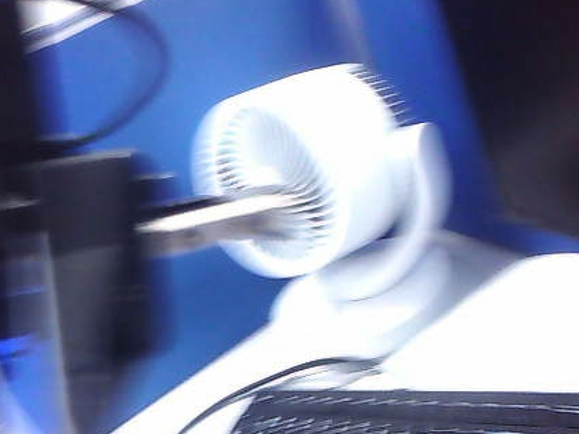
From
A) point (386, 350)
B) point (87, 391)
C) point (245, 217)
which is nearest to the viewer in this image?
point (87, 391)

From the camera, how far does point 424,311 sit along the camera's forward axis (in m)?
0.677

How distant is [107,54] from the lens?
2.217 feet

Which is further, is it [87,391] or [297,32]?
[297,32]

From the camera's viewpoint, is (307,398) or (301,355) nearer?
(307,398)

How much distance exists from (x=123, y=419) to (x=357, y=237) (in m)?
0.382

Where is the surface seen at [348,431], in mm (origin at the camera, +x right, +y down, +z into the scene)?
(49, 176, 506)

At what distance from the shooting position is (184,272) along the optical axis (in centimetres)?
77.0

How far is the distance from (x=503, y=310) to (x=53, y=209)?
0.536 m

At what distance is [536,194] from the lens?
43.8cm

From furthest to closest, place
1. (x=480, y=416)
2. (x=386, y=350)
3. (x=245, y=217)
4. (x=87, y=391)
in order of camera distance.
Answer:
(x=386, y=350) → (x=480, y=416) → (x=245, y=217) → (x=87, y=391)

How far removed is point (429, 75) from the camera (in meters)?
0.708

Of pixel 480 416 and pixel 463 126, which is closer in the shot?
pixel 480 416

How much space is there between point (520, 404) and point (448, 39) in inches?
10.36

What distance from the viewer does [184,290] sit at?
774 millimetres

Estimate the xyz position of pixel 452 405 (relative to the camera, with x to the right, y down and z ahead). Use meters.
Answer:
(0.127, 0.147, 0.483)

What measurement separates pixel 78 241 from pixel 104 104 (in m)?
0.581

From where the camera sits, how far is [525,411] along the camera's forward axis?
44.8cm

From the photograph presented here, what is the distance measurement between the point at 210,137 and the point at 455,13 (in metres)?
0.324

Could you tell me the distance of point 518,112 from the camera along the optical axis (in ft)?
1.335

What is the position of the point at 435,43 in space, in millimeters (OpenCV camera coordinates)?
(152, -180, 673)

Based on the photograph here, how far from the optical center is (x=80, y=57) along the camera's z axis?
2.178ft

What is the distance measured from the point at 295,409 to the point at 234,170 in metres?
0.254
